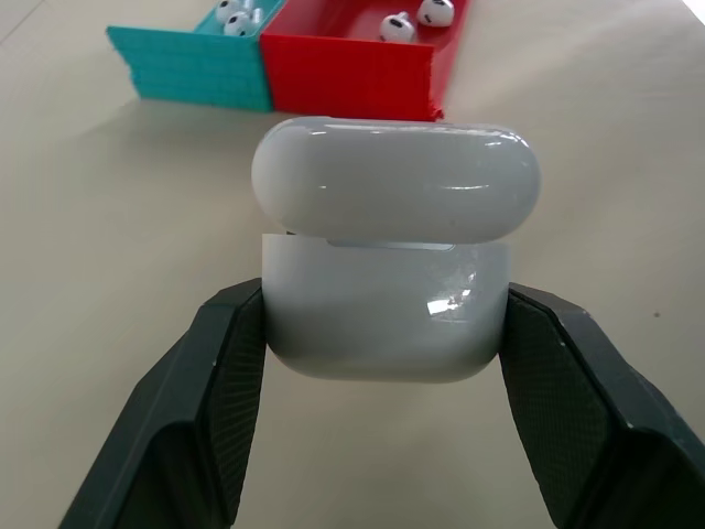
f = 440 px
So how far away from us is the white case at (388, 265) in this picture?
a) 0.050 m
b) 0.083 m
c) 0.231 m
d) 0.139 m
b
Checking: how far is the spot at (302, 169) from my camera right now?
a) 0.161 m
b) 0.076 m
b
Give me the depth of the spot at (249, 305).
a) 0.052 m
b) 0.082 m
b
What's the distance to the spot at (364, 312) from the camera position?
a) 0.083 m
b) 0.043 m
a
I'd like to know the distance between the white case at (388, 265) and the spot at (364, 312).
0.010 m
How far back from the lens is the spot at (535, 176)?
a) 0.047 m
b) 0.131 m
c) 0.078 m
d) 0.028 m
c
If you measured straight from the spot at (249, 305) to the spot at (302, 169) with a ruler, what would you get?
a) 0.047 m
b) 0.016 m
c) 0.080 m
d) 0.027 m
d
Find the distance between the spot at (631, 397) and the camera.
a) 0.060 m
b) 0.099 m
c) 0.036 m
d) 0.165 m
a
